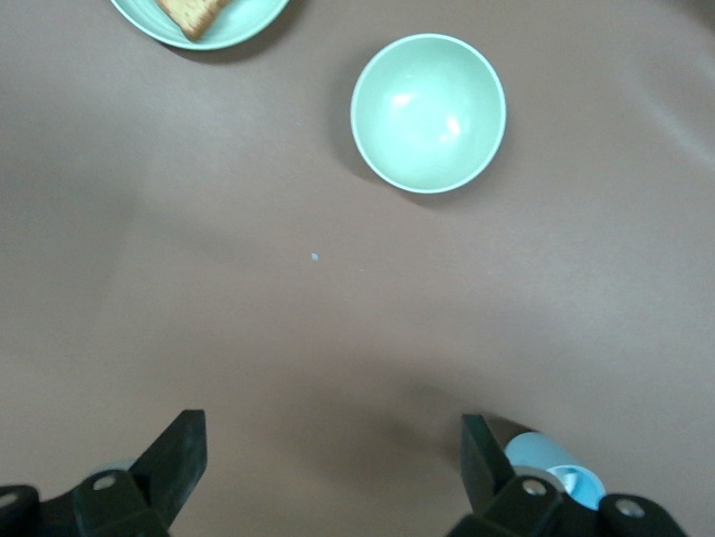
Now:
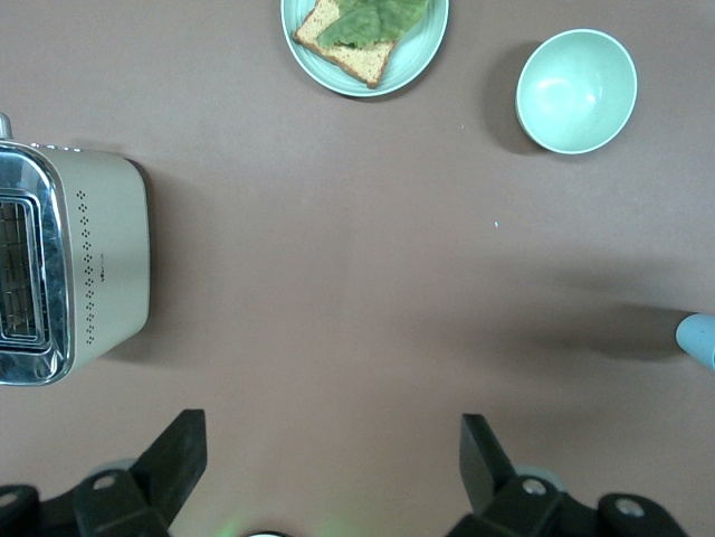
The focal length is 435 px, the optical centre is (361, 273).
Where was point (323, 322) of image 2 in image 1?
[71, 321]
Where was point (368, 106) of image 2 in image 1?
[185, 63]
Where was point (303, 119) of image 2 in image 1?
[100, 55]
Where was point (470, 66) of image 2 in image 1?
[325, 51]
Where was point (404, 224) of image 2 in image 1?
[200, 224]
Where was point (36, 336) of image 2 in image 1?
out of view
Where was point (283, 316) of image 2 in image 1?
[20, 299]
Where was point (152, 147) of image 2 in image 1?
out of view
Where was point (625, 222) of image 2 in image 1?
[472, 297]
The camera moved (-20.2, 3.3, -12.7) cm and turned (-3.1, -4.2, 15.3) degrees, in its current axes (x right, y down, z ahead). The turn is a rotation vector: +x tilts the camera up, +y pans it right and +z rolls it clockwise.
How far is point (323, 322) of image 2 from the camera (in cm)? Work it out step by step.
Match in image 1: (71, 321)
Lens distortion: small
With the camera's turn undone = (71, 321) rotated by (3.1, 4.2, -15.3) degrees = (135, 363)
Parallax in x = 135 - 323 = -188 px
Pixels from centre = 135 - 361 = -226 px
Depth = (focal length * move right - pixels from centre * move ahead) / parallax = (435 * (-20.2) - (-226) * (-12.7)) / (-188) = (-8787 - 2870.2) / (-188) = -11657.2 / (-188) = 62.0 cm
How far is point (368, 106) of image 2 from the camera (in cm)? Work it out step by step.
Match in image 1: (185, 63)
Lens distortion: small
With the camera's turn undone = (185, 63) rotated by (3.1, 4.2, -15.3) degrees = (166, 91)
Parallax in x = 166 - 368 = -202 px
Pixels from centre = 166 - 361 = -195 px
Depth = (focal length * move right - pixels from centre * move ahead) / parallax = (435 * (-20.2) - (-195) * (-12.7)) / (-202) = (-8787 - 2476.5) / (-202) = -11263.5 / (-202) = 55.8 cm
